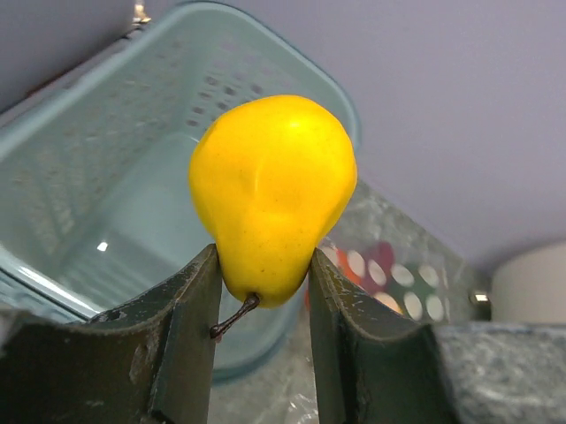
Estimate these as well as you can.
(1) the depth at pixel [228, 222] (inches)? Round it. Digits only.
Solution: 5
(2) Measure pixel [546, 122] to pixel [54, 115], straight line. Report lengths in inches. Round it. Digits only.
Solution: 18
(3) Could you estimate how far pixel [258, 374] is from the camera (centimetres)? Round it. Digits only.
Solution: 36
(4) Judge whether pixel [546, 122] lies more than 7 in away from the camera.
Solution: yes
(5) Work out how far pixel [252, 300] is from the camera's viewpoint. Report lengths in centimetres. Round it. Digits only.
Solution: 13
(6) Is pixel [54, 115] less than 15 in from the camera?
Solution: yes
